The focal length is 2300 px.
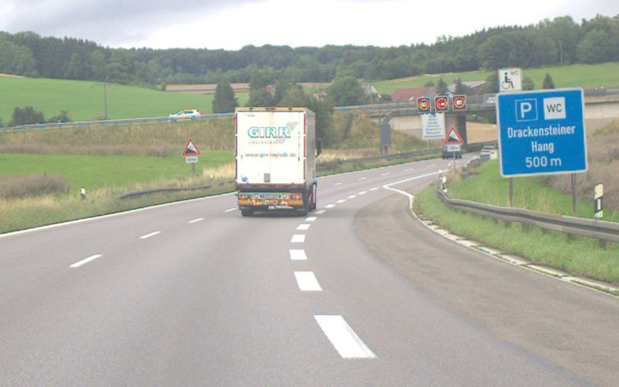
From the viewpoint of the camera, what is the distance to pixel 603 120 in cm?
6626

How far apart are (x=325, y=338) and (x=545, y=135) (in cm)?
4483

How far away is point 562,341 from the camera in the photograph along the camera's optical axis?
71.1ft

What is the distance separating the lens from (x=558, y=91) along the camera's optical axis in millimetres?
66252

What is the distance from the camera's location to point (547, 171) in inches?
2613

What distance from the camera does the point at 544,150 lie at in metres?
66.3

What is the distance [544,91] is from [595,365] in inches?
1883

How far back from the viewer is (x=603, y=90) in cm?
6628

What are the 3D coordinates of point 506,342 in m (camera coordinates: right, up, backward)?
(1.84, -1.38, -21.60)

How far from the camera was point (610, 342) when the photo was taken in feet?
70.5

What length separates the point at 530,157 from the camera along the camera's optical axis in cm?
6631

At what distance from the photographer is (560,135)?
217 ft

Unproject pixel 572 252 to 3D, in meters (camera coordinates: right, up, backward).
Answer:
(4.54, -1.01, -39.94)

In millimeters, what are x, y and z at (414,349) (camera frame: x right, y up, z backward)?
(935, -1385, -20607)
